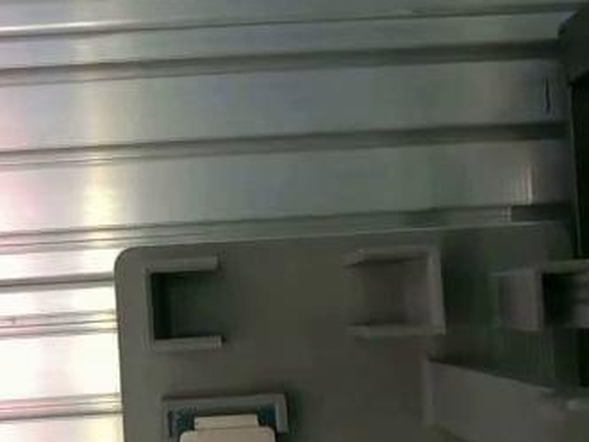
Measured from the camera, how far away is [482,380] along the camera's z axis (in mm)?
268

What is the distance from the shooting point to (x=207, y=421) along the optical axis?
1.004 feet

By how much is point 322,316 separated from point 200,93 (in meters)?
0.121

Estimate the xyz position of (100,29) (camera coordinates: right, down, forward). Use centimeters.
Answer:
(-9.3, -9.2, 34.0)

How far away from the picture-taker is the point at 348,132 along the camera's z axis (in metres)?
0.349

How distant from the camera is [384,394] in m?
0.331

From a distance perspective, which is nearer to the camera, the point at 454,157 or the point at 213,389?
the point at 213,389

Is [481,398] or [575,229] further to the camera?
[575,229]

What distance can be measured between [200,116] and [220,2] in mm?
57

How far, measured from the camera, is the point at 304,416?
325mm

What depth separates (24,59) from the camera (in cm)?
33.4

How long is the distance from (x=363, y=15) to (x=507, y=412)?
205 mm

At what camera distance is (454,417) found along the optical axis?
301 mm

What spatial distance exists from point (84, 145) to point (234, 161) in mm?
72

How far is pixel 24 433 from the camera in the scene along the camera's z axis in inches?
12.37

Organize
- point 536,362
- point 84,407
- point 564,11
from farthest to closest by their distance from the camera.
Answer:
point 564,11 → point 536,362 → point 84,407

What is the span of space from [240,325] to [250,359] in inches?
0.65

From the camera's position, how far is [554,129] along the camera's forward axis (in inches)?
14.29

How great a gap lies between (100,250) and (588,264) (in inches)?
8.48

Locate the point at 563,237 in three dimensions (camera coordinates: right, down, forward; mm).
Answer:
(127, 9, 349)

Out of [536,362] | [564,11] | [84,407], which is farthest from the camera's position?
[564,11]

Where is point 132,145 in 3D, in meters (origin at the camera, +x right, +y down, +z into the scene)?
(-0.077, -0.036, 0.336)

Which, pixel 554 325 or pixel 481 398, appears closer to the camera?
pixel 481 398
